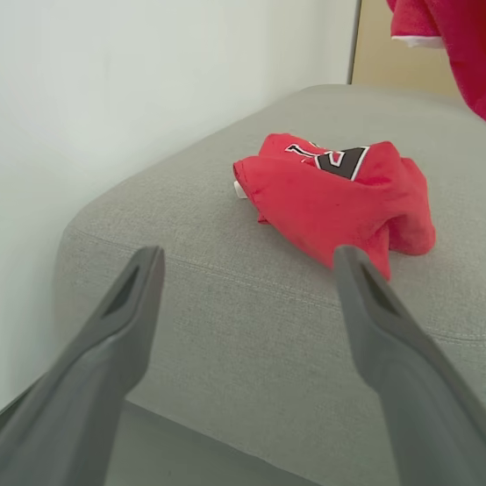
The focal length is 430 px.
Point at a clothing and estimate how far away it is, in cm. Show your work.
Position in the image: (337, 198)
Edge pixels: (248, 198), (429, 213)
Size in the image = √((429 - 248)² + (213 - 198)²) = 182 px
True size ≈ 16.9 cm
Depth = focal length × true size / size in the image = 430 × 16.9 / 182 = 39.9 cm
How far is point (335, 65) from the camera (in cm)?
158.4
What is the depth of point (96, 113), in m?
0.63
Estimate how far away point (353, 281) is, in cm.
9.9
